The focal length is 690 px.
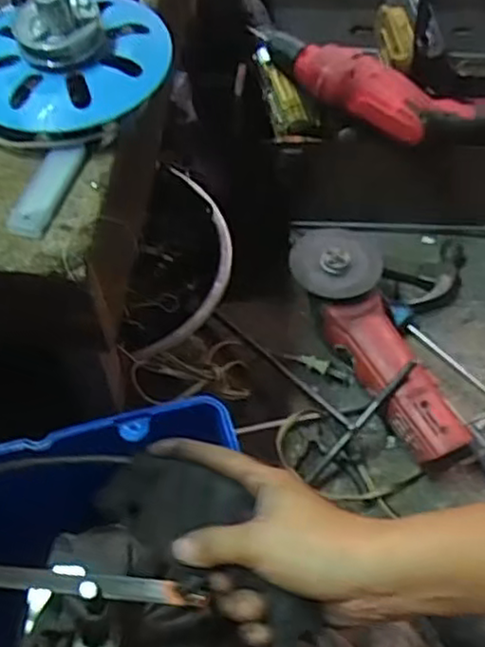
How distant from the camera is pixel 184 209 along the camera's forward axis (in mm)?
755

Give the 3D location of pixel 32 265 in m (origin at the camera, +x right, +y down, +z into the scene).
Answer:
(-0.132, -0.036, 0.436)

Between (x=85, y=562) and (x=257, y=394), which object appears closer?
(x=85, y=562)

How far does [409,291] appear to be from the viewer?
84.0 centimetres

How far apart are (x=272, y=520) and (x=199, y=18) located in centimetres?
82.0

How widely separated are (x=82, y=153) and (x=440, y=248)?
0.509 metres

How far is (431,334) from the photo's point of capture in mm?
797

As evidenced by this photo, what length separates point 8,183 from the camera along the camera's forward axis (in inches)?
18.89

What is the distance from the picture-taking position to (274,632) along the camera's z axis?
0.349 metres

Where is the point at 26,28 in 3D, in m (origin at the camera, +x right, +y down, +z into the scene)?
(-0.151, -0.204, 0.496)

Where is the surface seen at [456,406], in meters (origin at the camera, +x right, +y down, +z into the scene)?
(0.230, 0.089, 0.740)

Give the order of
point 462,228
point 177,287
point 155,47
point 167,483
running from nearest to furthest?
point 167,483
point 155,47
point 177,287
point 462,228

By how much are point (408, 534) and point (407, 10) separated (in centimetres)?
69.4

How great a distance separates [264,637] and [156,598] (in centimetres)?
7.0

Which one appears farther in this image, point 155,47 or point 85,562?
point 155,47

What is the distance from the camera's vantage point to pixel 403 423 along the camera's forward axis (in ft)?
2.232

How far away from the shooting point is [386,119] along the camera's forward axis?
0.766 m

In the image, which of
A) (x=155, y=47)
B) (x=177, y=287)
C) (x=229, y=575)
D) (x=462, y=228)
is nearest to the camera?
(x=229, y=575)

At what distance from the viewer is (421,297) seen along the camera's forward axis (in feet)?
2.722

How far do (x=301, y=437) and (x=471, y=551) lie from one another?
1.300 ft

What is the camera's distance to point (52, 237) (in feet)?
1.479

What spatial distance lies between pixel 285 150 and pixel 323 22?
27.8 centimetres

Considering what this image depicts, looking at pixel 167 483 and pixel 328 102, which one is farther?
pixel 328 102
